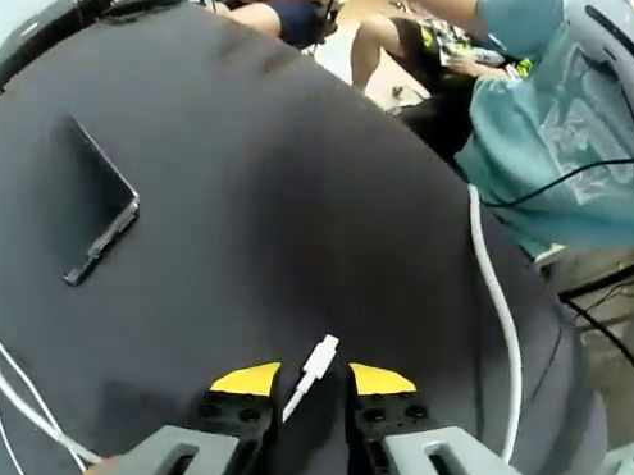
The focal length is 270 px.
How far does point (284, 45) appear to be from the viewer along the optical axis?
0.238 meters

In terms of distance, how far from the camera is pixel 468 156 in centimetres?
41.3

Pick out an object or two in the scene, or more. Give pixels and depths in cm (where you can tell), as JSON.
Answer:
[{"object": "cable", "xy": [7, 386]}, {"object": "phone", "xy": [99, 200], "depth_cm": 14.1}, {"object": "dark desk", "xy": [278, 181], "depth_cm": 16.8}]

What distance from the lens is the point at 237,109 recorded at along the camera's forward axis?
18.8 cm

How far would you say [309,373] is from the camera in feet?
0.401

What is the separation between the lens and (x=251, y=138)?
7.03 inches

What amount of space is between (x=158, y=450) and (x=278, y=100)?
0.744 feet

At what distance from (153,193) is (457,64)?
106.6cm

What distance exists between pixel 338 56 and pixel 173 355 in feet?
5.857

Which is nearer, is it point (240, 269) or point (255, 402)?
point (255, 402)

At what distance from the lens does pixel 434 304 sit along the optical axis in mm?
154

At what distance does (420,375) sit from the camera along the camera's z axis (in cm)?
13.5

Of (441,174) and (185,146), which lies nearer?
(185,146)

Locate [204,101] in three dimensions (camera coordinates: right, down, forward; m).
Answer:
(-0.091, -0.112, 0.188)

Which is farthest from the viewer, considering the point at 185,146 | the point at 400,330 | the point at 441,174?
the point at 441,174

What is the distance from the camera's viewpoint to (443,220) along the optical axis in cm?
17.8

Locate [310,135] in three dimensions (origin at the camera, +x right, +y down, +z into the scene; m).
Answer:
(-0.004, -0.075, 0.188)

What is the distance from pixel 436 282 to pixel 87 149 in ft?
0.930
